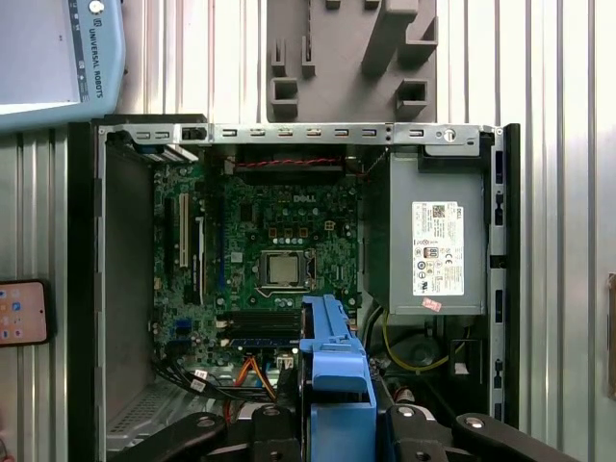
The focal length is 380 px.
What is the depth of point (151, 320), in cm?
44.1
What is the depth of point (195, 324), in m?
0.451
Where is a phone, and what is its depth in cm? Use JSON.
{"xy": [21, 312], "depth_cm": 45.6}
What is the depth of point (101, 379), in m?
0.303
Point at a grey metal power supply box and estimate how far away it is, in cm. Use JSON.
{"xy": [433, 242], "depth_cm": 31.4}
